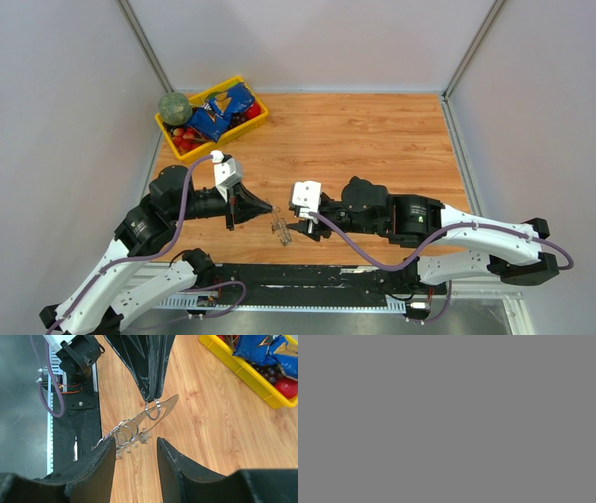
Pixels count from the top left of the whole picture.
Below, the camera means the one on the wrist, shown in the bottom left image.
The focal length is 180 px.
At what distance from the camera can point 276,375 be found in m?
0.56

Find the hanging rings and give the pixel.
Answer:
(127, 431)

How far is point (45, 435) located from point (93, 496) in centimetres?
41.8

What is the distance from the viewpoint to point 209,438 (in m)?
0.53

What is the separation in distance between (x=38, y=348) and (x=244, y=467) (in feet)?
2.20

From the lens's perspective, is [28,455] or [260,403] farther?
[260,403]

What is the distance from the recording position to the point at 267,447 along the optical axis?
560 mm

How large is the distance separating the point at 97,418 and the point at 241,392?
1.517 feet

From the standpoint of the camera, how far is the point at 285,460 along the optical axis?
21.99 inches

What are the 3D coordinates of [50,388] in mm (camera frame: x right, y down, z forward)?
(-261, -81, 468)

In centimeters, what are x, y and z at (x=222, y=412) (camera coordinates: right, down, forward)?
(22.2, -1.9, 56.6)

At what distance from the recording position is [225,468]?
508mm

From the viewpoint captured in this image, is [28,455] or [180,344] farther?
[180,344]

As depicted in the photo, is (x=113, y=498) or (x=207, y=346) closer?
(x=113, y=498)

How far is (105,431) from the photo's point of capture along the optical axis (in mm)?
467

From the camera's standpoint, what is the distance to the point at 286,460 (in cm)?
56.1

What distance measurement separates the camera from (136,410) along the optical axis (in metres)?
0.51

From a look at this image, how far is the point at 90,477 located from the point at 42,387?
0.48 metres
